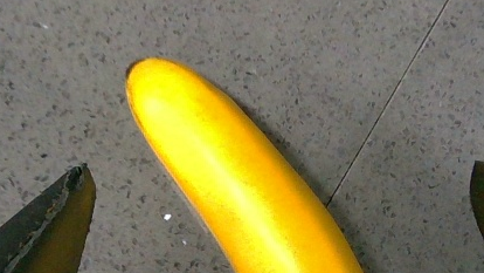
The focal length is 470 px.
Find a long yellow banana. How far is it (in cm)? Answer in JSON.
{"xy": [295, 264], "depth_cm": 13.9}
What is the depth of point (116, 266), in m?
0.175
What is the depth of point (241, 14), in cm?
22.5
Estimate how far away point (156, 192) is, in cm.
18.7
